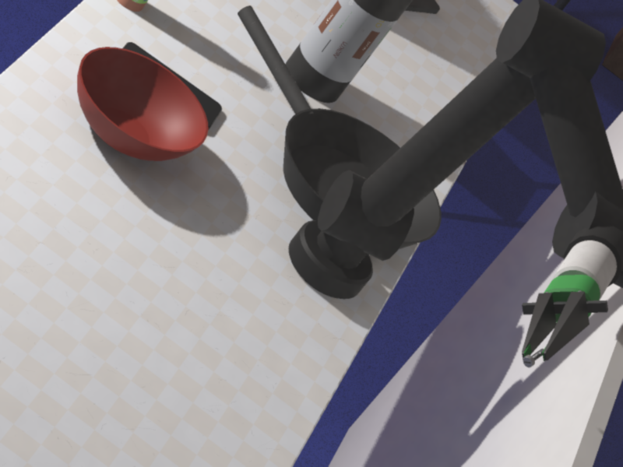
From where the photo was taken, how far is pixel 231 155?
8.891ft

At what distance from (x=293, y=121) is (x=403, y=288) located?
1697 mm

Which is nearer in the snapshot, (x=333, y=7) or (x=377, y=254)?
(x=377, y=254)

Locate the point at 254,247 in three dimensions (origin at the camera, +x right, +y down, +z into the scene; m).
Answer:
(-0.069, 0.017, 2.593)

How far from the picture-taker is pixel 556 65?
2.285 meters

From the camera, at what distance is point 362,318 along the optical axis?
261.4 cm

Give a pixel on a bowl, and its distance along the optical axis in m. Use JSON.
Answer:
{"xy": [139, 105], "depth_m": 2.652}

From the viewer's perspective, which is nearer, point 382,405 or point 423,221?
point 423,221

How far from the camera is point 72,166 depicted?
250.3cm

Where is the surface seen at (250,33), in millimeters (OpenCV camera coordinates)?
(-81, -265, 2838)

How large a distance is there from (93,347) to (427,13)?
1182 mm

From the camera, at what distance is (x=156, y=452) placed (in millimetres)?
2229

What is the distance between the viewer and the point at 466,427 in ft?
9.182

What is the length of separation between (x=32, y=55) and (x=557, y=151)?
70.0 cm

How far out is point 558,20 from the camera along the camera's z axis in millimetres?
2282

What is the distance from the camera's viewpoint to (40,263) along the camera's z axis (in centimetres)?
234.4

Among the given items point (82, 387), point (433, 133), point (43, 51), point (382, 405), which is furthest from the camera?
point (382, 405)

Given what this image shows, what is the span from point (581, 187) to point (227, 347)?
0.446 m
